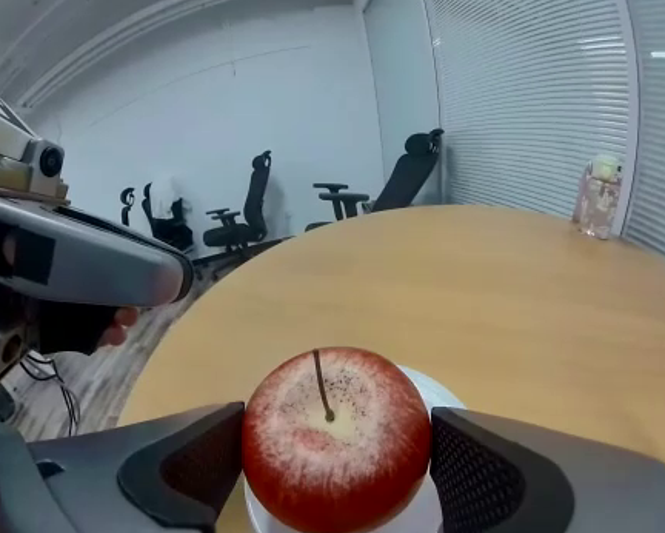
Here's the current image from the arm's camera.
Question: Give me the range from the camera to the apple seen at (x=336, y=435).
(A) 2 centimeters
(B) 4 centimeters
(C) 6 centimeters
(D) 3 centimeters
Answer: (C) 6 centimeters

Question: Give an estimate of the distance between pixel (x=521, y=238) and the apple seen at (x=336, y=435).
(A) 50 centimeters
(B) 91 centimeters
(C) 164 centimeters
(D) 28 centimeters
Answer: (A) 50 centimeters

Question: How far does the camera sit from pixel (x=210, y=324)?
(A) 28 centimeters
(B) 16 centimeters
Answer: (A) 28 centimeters

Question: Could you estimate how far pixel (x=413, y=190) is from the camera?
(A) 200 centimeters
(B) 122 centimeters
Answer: (B) 122 centimeters

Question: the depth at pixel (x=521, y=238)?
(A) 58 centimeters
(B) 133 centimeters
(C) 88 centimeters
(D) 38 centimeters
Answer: (D) 38 centimeters

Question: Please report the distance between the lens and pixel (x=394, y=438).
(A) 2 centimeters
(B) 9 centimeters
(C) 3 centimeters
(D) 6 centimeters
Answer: (D) 6 centimeters

